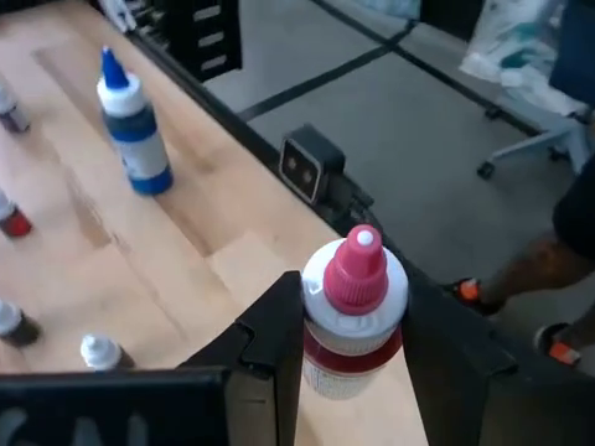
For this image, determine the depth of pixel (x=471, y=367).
2.5 in.
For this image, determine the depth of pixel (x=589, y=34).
41.3 in.
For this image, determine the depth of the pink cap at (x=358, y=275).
3.4 in.
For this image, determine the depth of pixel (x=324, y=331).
3.7 in.
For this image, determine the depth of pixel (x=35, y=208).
13.0 in.
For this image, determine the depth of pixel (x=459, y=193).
56.4 in.
